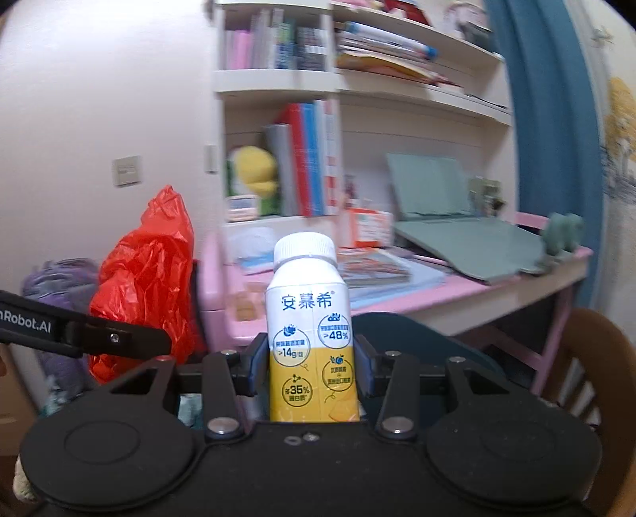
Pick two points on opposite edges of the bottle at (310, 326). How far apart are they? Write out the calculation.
Physical span ≈ 3.6 cm
Endpoints: (267, 329), (350, 325)
Span in the image = √((350 - 267)² + (329 - 325)²) = 83 px
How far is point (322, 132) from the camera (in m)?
0.668
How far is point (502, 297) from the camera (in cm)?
52.8
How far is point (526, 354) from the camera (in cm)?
104.5
